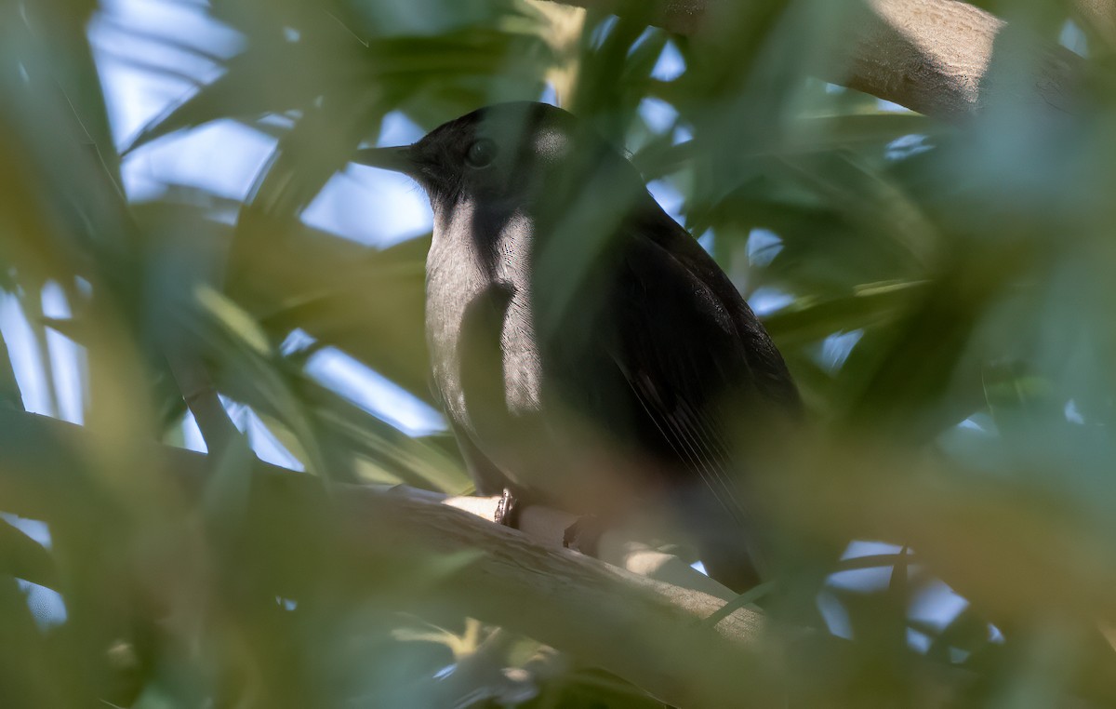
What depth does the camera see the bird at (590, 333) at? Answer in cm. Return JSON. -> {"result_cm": 35}
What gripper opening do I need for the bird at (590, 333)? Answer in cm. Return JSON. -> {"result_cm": 6}
